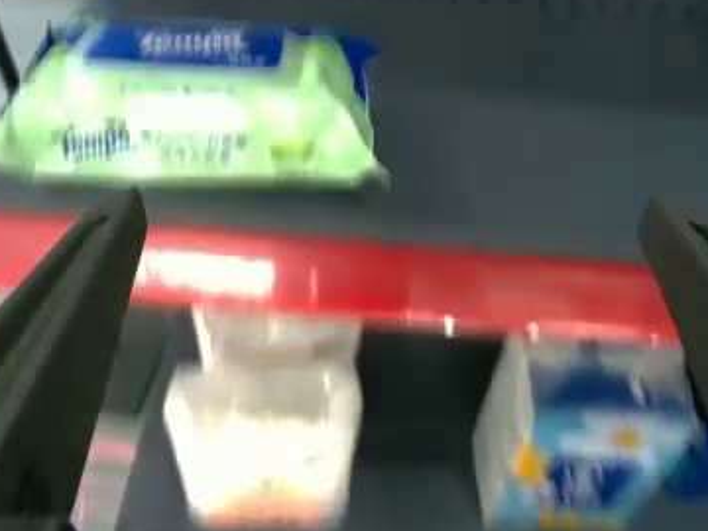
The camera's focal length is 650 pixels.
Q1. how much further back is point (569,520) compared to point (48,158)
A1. Roughly 32.2 centimetres.

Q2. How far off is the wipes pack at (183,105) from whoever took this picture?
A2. Roughly 31.0 centimetres.

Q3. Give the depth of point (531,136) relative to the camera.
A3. Roughly 40.1 centimetres.

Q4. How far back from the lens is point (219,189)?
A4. Roughly 34.3 centimetres.

